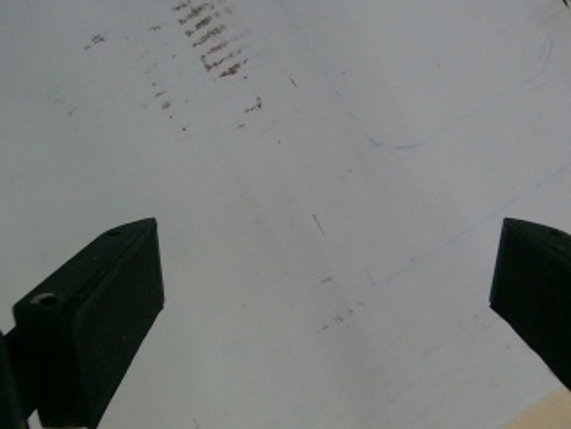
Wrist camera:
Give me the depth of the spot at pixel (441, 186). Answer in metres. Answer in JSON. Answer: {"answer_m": 0.280}
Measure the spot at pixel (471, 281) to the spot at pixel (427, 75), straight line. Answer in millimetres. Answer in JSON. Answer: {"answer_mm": 156}
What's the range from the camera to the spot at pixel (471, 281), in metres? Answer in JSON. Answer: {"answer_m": 0.270}
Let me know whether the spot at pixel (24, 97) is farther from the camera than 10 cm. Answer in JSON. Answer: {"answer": true}
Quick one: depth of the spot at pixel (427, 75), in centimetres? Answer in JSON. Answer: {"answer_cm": 29.3}
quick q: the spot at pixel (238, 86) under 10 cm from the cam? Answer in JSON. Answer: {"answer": false}
